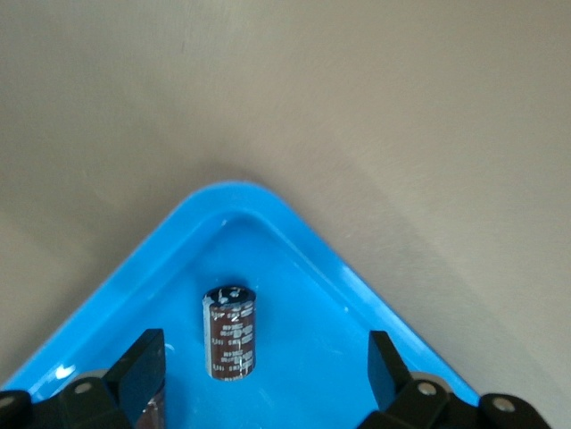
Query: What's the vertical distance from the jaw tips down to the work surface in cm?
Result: 5.1
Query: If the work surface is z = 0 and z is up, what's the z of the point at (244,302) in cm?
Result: 2.9
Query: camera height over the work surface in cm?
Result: 19.8
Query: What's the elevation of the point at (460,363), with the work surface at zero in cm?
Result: 0.0
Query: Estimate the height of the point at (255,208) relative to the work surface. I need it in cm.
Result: 3.3
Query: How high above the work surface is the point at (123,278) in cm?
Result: 3.4
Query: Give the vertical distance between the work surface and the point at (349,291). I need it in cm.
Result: 3.0
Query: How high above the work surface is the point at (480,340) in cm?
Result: 0.0
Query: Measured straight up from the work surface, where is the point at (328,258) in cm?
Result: 3.2
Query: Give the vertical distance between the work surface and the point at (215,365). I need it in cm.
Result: 3.7
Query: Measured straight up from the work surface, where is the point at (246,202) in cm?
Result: 3.4
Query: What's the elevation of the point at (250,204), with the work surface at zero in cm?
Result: 3.4
